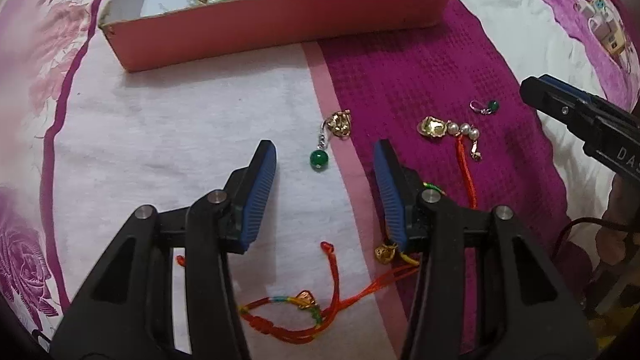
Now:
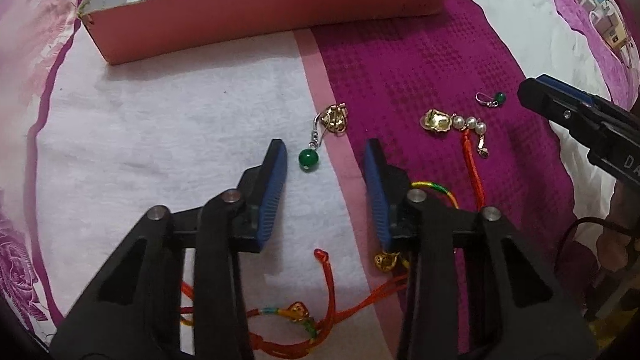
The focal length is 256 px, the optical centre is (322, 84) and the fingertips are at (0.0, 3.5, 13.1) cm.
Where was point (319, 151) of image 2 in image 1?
[327, 153]
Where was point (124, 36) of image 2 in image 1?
[143, 46]
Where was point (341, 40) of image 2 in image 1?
[345, 52]
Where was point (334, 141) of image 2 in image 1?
[339, 144]
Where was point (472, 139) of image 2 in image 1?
[465, 144]
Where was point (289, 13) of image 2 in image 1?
[298, 27]
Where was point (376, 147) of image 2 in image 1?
[388, 149]
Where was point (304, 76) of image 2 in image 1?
[312, 85]
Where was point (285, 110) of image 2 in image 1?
[294, 115]
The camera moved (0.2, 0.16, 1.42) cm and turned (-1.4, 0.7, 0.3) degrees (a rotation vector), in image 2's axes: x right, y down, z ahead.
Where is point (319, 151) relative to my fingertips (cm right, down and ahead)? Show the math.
In image 1: (327, 153)
Lens distortion: small
Corrected for the turn = (327, 153) rotated by (1.4, -0.7, -0.3) degrees = (324, 146)
Disparity in x = 324 - 319 = 5 px, too small to triangulate
Depth by eye ≈ 12.2 cm
Right of the camera = (x - centre x) * depth / focal length = (319 - 322) * 12.2 / 256 = -0.1 cm
Down from the camera = (y - centre y) * depth / focal length = (151 - 84) * 12.2 / 256 = 3.2 cm
From the fingertips = (right, down, depth) - fingertips = (-0.1, 3.2, 12.2) - (0.0, 3.5, 13.1) = (-0.1, -0.3, -0.9) cm
Between the fingers? yes
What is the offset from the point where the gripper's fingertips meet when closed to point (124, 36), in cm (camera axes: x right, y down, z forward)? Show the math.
In image 1: (143, 46)
Lens distortion: too large to triangulate
Depth by eye ≈ 11.6 cm
Right of the camera ≈ -11.7 cm
Down from the camera ≈ -2.9 cm
From the fingertips = (right, down, depth) - fingertips = (-11.7, -2.9, 11.6) - (0.0, 3.5, 13.1) = (-11.7, -6.4, -1.5) cm
Between the fingers? no
